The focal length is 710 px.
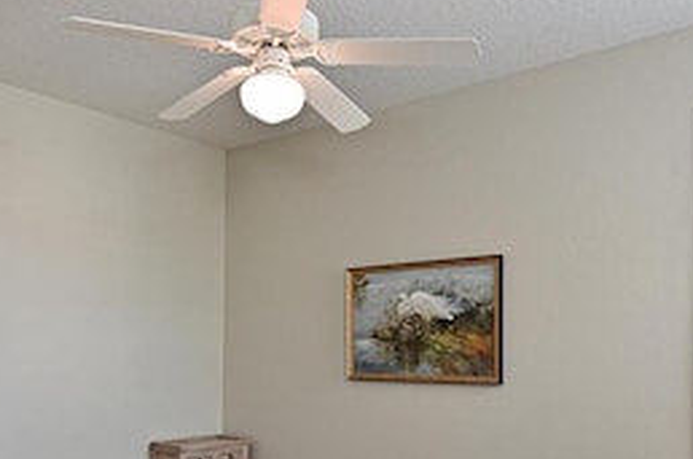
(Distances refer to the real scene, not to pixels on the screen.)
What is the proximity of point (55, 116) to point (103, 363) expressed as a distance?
1.47 meters

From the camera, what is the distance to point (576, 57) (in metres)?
3.70

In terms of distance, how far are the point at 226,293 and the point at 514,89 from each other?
2.37m

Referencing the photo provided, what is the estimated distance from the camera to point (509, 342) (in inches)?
145

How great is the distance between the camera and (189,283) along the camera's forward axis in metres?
4.82

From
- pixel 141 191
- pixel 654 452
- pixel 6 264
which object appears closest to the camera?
pixel 654 452

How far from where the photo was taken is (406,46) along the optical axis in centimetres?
241

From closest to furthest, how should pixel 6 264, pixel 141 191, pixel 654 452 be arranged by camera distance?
pixel 654 452 → pixel 6 264 → pixel 141 191

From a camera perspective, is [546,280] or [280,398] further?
[280,398]

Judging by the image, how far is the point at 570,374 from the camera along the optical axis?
11.4 ft

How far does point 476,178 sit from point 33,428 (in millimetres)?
2835

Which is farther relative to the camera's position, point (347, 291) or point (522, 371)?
point (347, 291)

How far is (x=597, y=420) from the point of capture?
11.0ft

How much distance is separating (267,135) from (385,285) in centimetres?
136

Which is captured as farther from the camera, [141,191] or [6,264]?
[141,191]

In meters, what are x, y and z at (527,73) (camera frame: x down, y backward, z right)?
(-0.74, -3.84, 0.90)

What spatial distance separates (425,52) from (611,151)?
1.49 metres

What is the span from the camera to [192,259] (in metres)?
4.85

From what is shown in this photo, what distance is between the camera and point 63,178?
4.14m

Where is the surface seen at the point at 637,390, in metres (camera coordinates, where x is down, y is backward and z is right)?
(0.76, -3.26, 1.33)

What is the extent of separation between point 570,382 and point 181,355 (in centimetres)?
255

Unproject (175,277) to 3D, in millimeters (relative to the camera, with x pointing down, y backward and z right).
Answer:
(350, -4723, -1166)

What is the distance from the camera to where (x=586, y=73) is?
12.0 ft
